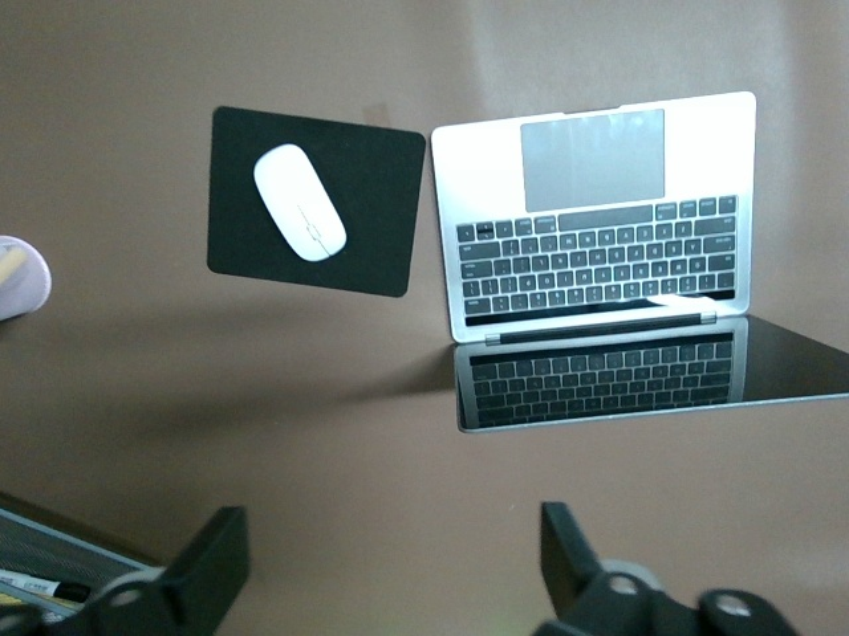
Ignoring left-right and up-down, how far ahead of the fingers along the approach axis is the laptop located at <600, 221>?
(A) 0.512 m (B) 1.108 m (C) 0.348 m (D) 0.753 m

C

Ignoring left-right and up-down, how far ahead of the fingers along the approach axis is the mouse?
(A) 0.642 m (B) 1.235 m (C) 0.334 m

C

I'm aiming for the laptop located at <600, 221>: left or right from here?
(A) right (B) left

A

For the fingers to point straight at the mouse, how much horizontal and vertical travel is needed?
(A) right: 0.113 m / down: 0.146 m (B) left: 0.113 m / up: 0.146 m (C) left: 0.113 m / down: 0.146 m (D) right: 0.113 m / up: 0.146 m

B

